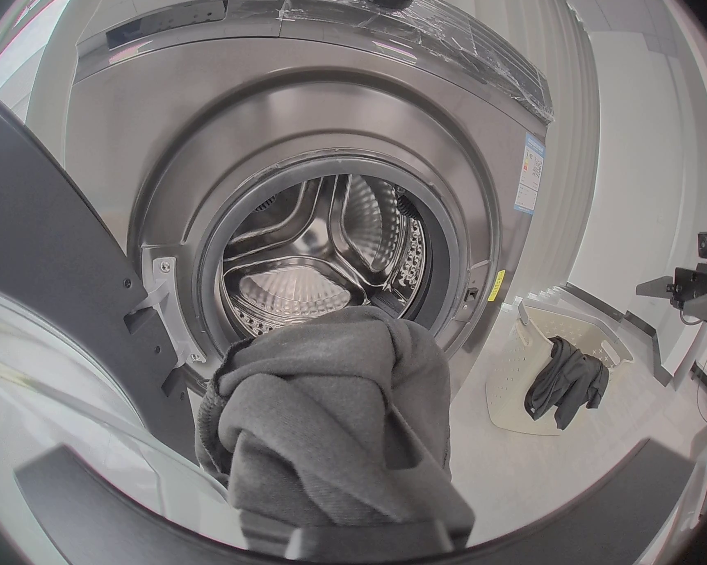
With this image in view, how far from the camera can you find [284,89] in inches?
4.89

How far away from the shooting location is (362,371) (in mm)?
62

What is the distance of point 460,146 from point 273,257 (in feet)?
1.391

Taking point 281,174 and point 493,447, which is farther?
point 493,447

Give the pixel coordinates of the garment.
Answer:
(336, 439)

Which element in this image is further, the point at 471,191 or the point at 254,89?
the point at 471,191

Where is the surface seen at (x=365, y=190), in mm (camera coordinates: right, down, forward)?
(29, -222, 487)

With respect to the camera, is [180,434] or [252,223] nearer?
[180,434]

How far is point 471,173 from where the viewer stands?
20.5 centimetres

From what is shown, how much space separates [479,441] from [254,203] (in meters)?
0.770

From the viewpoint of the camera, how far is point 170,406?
139 millimetres

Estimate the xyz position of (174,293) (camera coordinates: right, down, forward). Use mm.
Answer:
(-174, 12, 170)

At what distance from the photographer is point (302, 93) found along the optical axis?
0.428 ft

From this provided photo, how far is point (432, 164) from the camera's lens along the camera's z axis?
19.2cm

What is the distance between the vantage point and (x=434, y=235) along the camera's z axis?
0.859 feet

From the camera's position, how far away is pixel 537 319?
0.567m

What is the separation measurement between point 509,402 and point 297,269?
687mm

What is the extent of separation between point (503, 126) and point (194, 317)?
406 millimetres
